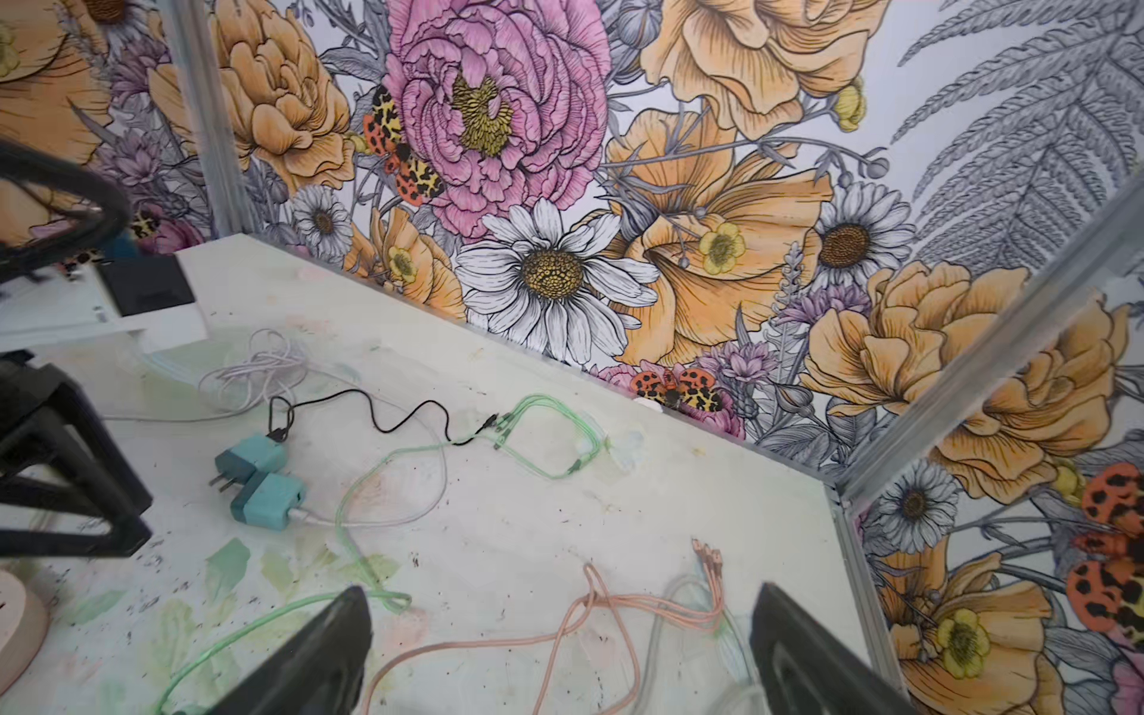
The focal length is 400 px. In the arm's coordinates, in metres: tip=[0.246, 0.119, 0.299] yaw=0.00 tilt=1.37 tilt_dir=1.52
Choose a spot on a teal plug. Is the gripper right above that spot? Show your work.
Teal plug: at (271, 493)
Where the gripper would land: below the image
Offset right in the image ~ -0.212 m
Offset up in the image ~ 0.192 m
Image right, in the arm's axes = (cos(yaw), sin(yaw)) = (cos(0.00), sin(0.00)) = (1.000, 0.000)
Image up, in the arm's axes = (-sin(yaw), cos(yaw)) = (0.000, 1.000)
Move = offset right * image right + offset up * image up = -0.212 * (1.000, 0.000) + 0.192 * (0.000, 1.000) = (-0.212, 0.192) m
New position = tip + move = (0.246, 0.119) + (-0.212, 0.192) = (0.034, 0.311) m
Length of the move = sqrt((-0.212)**2 + 0.192**2) = 0.286 m
Lined up (within 0.02 m)? 0.286 >= 0.02, so no
